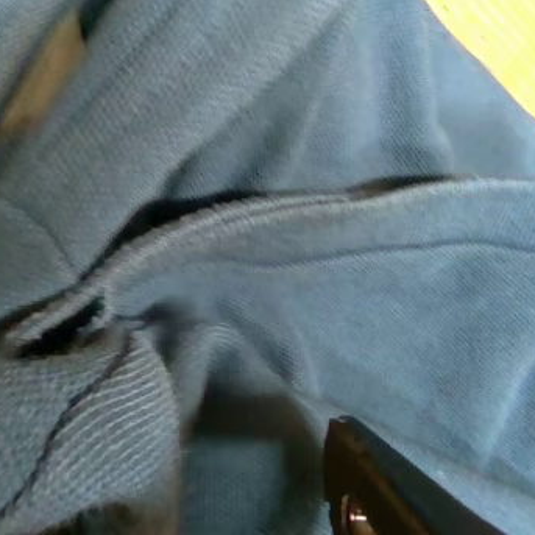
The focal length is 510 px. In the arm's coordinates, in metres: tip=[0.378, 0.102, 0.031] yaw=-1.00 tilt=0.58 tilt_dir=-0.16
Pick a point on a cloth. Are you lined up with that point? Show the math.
Cloth: at (56, 337)
Where the gripper would land: (178, 413)
Gap right in the image ~ -0.025 m
Gap up in the image ~ 0.018 m
Image right, in the arm's axes = (cos(yaw), sin(yaw)) = (cos(-1.00), sin(-1.00)) = (0.540, -0.841)
Image up, in the arm's axes = (-sin(yaw), cos(yaw)) = (0.841, 0.540)
Move = gap right * image right + gap up * image up = -0.025 * (0.540, -0.841) + 0.018 * (0.841, 0.540) = (0.002, 0.031) m
Goal = tip + move = (0.378, 0.102) + (0.002, 0.031) = (0.380, 0.133) m
Distance to move = sqrt(0.002**2 + 0.031**2) = 0.031 m
Lined up (within 0.02 m)? 0.031 >= 0.02, so no
